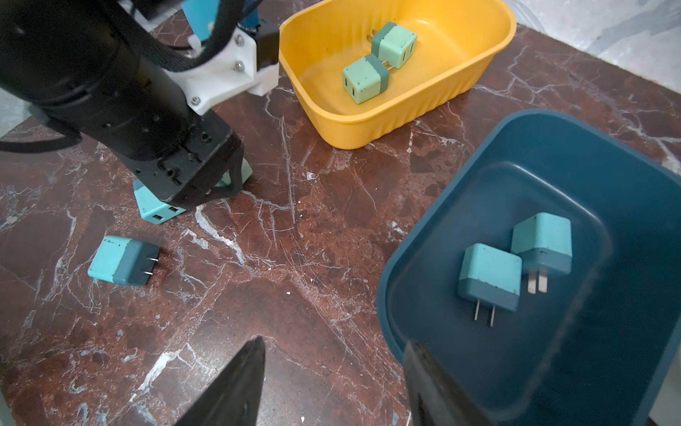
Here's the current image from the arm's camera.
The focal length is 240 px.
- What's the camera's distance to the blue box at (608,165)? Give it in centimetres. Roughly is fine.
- It's roughly 21 cm from the lens.
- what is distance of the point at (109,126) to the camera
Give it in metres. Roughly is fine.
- Around 0.13 m.
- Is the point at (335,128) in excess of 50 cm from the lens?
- no
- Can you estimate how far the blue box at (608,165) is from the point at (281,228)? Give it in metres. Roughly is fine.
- My estimate is 0.31 m.
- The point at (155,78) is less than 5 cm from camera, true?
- no
